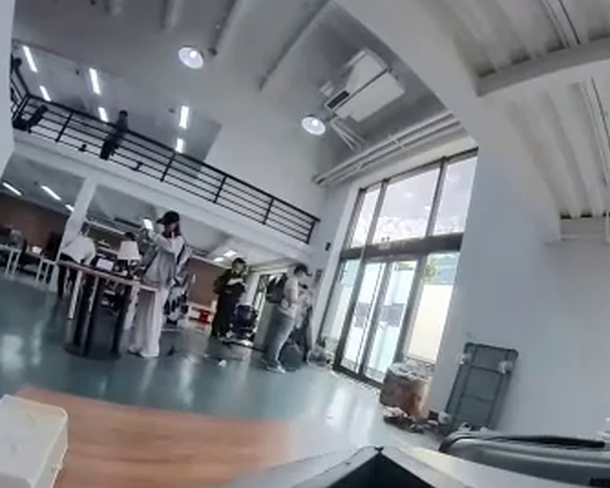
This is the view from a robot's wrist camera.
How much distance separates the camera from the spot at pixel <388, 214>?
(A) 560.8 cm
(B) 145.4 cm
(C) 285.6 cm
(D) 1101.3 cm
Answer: A
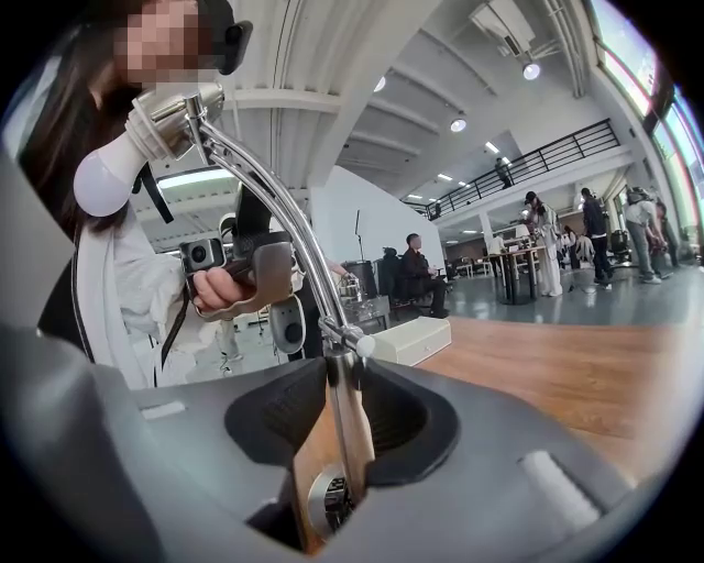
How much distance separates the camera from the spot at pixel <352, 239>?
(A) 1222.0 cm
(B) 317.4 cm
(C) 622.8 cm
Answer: B
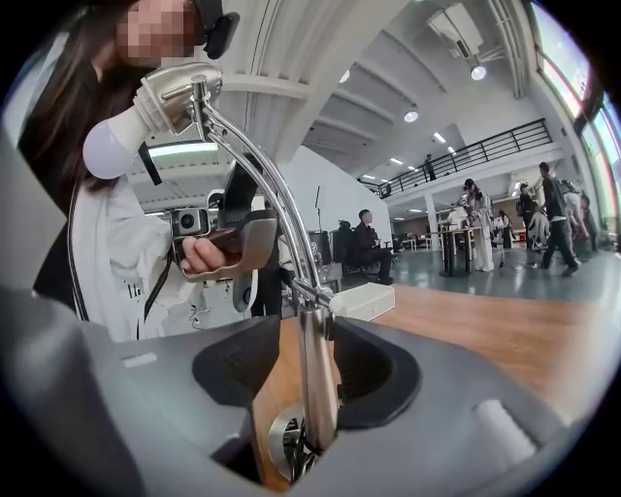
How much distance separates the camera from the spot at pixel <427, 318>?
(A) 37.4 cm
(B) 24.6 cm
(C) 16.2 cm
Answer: A
